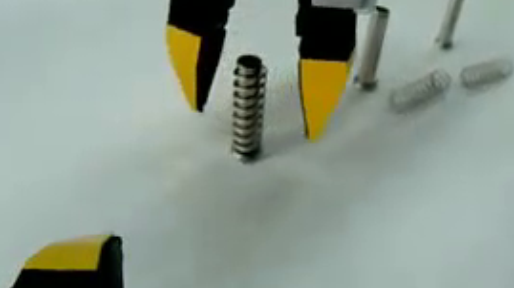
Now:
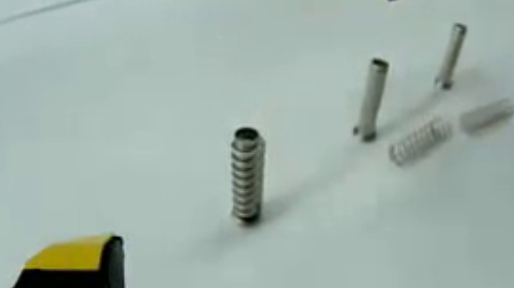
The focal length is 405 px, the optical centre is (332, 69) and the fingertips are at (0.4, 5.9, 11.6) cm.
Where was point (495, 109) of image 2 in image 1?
[495, 66]
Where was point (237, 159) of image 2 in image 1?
[240, 86]
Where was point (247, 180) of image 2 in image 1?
[249, 109]
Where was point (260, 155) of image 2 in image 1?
[263, 85]
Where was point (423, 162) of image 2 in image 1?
[424, 113]
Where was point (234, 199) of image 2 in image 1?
[234, 133]
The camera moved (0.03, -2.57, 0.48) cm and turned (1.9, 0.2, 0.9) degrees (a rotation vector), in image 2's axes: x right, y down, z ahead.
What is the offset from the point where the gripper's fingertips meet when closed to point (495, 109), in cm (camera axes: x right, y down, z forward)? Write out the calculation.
In image 1: (495, 66)
Lens distortion: too large to triangulate
Depth ≈ 30.7 cm
Right of the camera ≈ 13.2 cm
Down from the camera ≈ 3.2 cm
From the fingertips = (right, down, depth) - fingertips = (13.2, 3.2, 30.7) - (0.4, 5.9, 11.6) = (12.8, -2.7, 19.1) cm
Between the fingers? no
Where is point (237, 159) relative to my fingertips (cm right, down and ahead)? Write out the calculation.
In image 1: (240, 86)
Lens distortion: small
With the camera's turn undone = (240, 86) rotated by (-1.9, -0.2, -0.9) degrees = (239, 101)
Parallax in y = 101 - 159 = -58 px
Pixels from centre = 101 - 69 = 32 px
Depth = (focal length * move down - pixels from centre * move ahead) / parallax = (405 * (-2.57) - 32 * 0.48) / (-58) = (-1040.85 - 15.36) / (-58) = -1056.21 / (-58) = 18.2 cm
Right of the camera ≈ -4.4 cm
Down from the camera ≈ 4.2 cm
From the fingertips = (right, down, depth) - fingertips = (-4.4, 4.2, 18.2) - (0.4, 5.9, 11.6) = (-4.8, -1.7, 6.6) cm
Between the fingers? no
